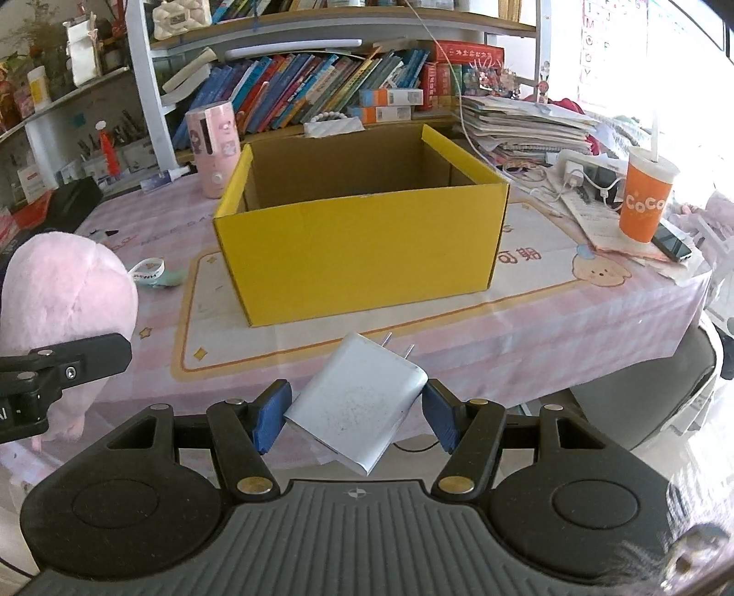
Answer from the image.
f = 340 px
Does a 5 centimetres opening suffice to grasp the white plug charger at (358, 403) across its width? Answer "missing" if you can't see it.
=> yes
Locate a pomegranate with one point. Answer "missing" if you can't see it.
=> missing
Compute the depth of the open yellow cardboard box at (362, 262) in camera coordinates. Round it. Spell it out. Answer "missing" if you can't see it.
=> twenty-eight centimetres
